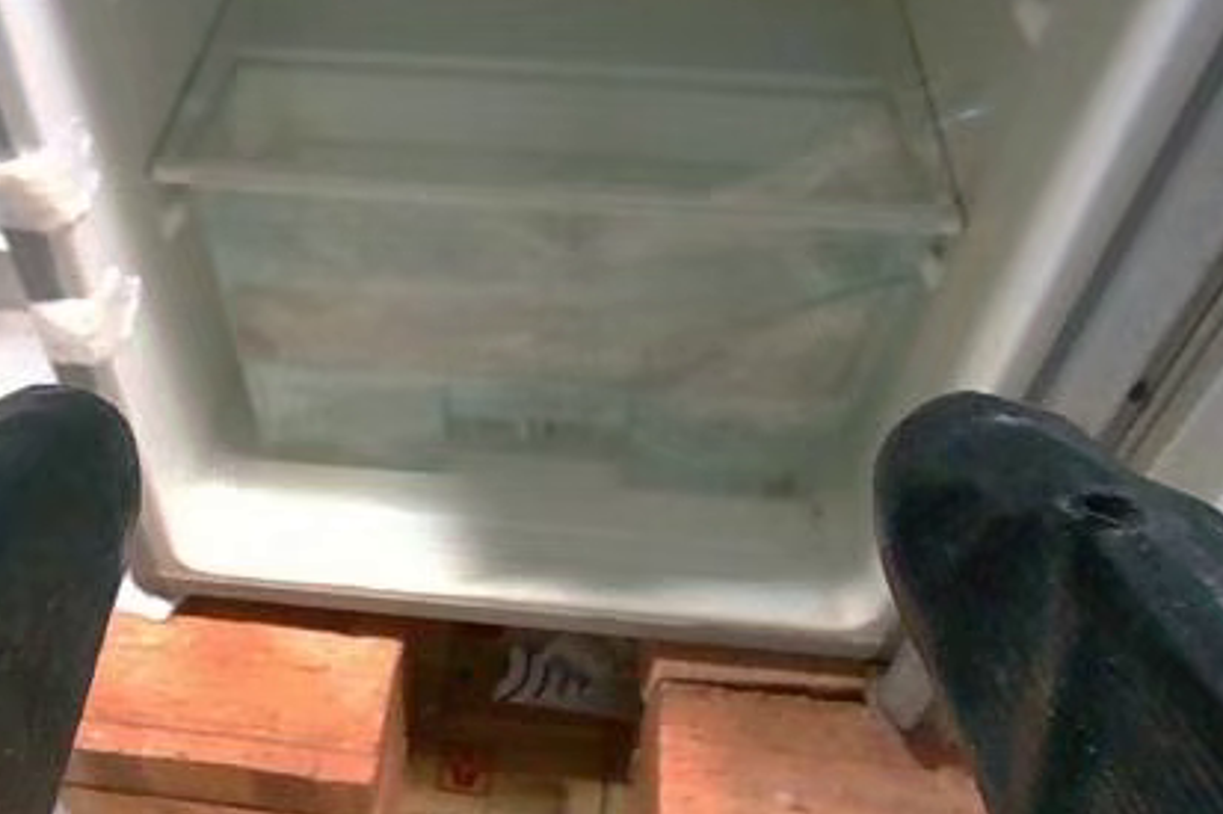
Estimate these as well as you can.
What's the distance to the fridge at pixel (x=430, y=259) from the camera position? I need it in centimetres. 60.2 centimetres
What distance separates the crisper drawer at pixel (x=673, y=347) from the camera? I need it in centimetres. 63.0 centimetres
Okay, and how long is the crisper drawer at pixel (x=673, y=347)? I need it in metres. 0.347 metres
